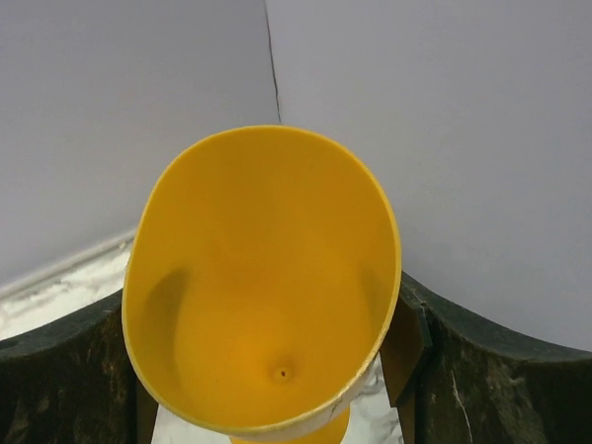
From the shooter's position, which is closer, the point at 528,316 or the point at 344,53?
the point at 528,316

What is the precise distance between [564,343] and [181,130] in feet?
1.673

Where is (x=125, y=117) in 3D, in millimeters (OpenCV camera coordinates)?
(-222, -136, 501)

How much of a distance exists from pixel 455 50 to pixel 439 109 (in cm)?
5.3

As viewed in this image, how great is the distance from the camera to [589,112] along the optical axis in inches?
9.26

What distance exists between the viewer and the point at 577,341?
316 mm

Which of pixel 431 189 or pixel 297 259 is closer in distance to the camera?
pixel 297 259

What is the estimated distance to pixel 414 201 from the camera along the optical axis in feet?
1.400

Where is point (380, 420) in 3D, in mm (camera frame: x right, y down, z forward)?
(81, 192, 374)

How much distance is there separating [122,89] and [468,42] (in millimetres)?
397

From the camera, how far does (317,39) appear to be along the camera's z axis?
1.470ft

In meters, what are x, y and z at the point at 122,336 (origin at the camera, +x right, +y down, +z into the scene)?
(-0.043, 0.028, 0.094)

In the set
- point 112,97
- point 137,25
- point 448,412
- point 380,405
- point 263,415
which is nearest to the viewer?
point 448,412

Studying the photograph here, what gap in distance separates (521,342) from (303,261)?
0.089m

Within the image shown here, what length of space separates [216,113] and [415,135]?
1.012 ft

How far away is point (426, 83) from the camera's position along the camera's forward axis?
339 millimetres

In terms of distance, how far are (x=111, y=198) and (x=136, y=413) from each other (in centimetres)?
51.2

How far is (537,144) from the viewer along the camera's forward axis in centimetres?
27.4

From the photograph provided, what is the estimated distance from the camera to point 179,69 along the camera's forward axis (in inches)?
19.84

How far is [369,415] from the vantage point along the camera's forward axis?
1.240ft

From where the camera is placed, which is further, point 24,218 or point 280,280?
point 24,218

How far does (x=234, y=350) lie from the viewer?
6.21 inches

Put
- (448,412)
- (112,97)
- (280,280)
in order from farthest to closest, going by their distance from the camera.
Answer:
(112,97), (280,280), (448,412)
